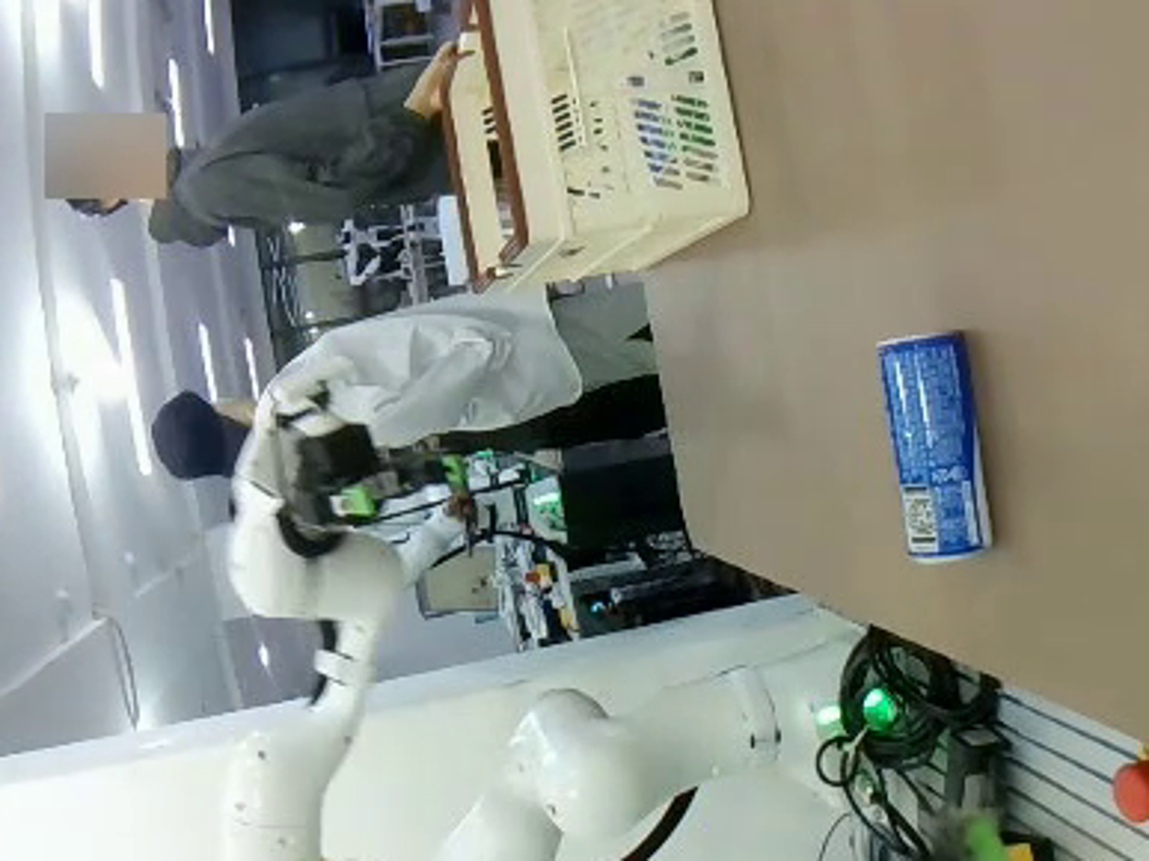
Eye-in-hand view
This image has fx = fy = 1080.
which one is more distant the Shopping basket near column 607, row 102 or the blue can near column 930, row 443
Shopping basket
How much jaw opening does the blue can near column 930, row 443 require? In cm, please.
5.2
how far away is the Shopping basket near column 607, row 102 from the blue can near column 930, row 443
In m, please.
0.442
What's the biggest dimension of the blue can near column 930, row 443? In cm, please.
13.3
